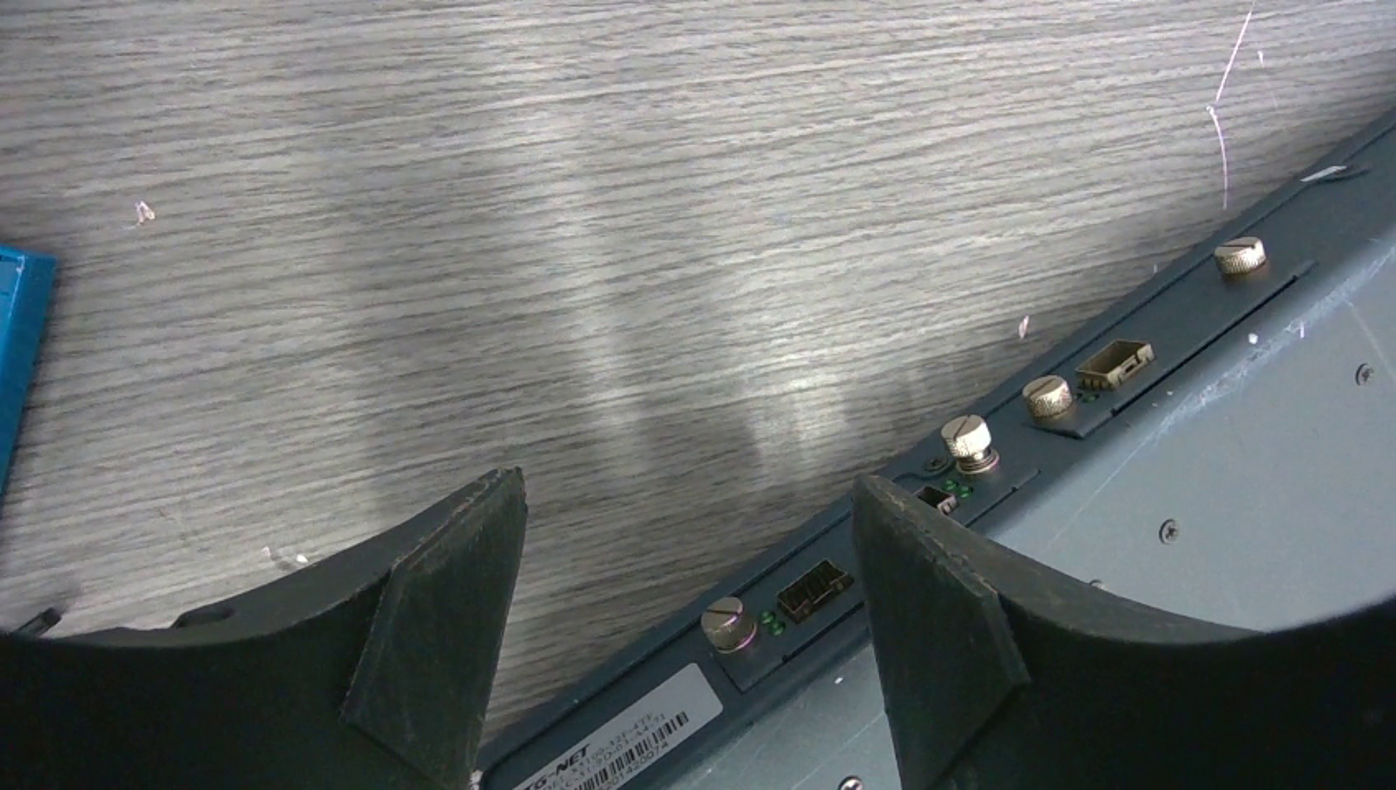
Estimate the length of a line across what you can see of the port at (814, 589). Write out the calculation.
Real span ~ 1.6 cm
Opposite edges: (783, 613), (841, 569)
Span in pixels = sqrt((841 - 783)**2 + (613 - 569)**2) = 73 px
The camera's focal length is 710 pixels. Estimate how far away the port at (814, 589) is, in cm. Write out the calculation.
Distance = focal length * real span / span in pixels = 710 * 1.6 / 73 = 15.6 cm
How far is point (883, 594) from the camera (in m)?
0.124
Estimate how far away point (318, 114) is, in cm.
13.5
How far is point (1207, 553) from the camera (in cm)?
16.4
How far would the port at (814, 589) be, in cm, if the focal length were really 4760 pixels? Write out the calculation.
Distance = focal length * real span / span in pixels = 4760 * 1.6 / 73 = 104.3 cm
